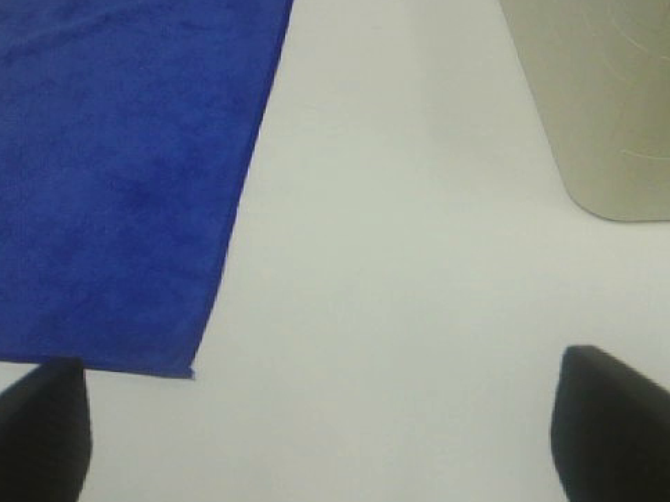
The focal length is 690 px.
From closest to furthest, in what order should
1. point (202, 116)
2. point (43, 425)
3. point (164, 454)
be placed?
point (43, 425)
point (164, 454)
point (202, 116)

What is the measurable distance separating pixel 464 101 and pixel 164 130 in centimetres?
22.4

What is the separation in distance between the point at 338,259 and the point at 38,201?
0.201 m

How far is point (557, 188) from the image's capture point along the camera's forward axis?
471 millimetres

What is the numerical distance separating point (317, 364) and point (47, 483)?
0.289 metres

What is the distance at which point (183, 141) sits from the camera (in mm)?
484

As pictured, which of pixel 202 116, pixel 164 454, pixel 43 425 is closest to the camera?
pixel 43 425

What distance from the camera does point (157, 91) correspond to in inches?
20.15

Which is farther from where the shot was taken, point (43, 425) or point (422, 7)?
point (422, 7)

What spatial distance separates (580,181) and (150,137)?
0.292m

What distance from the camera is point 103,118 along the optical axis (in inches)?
19.44

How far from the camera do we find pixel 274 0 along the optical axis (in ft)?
1.923

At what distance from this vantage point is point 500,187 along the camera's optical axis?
47.1cm

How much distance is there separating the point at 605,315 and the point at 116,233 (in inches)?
11.84

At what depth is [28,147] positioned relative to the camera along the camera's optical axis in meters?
0.475

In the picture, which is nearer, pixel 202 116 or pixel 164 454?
pixel 164 454

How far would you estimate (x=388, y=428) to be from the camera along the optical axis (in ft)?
1.206

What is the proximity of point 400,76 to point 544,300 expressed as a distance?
0.218 metres

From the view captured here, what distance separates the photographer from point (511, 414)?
1.228 ft

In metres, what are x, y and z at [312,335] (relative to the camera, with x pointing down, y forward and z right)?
(0.048, 0.399, -0.013)

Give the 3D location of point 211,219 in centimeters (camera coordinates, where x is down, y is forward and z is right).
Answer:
(-2.1, 44.6, -8.0)

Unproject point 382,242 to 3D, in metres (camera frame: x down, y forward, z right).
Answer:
(-0.005, 0.440, 0.030)

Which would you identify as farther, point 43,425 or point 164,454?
point 164,454
